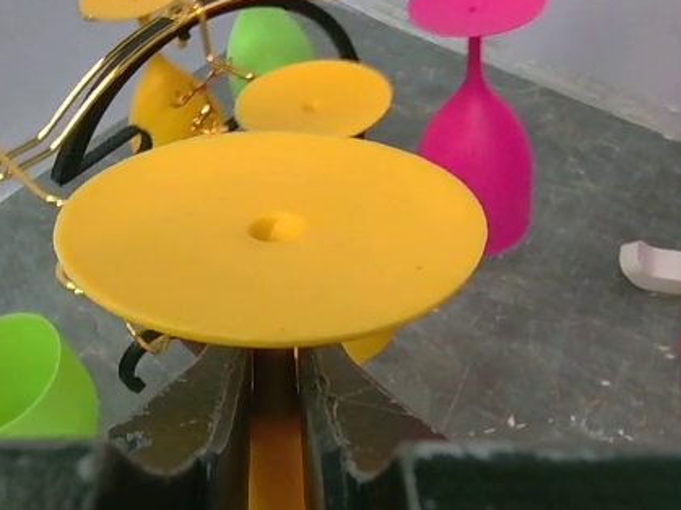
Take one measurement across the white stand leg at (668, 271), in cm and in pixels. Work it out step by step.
Real size ≈ 3.4 cm
Opposite edges: (665, 293), (672, 250)
Size in pixels = √((672 - 665)² + (293 - 250)²) = 44 px
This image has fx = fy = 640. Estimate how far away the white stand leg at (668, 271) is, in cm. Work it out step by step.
Distance from the camera = focal length · real size / size in pixels = 640 · 3.4 / 44 = 49.5 cm
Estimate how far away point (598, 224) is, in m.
0.553
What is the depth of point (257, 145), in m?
0.138
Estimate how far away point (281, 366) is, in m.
0.118
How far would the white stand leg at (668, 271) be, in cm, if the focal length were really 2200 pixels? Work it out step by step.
Distance from the camera = focal length · real size / size in pixels = 2200 · 3.4 / 44 = 170.0 cm
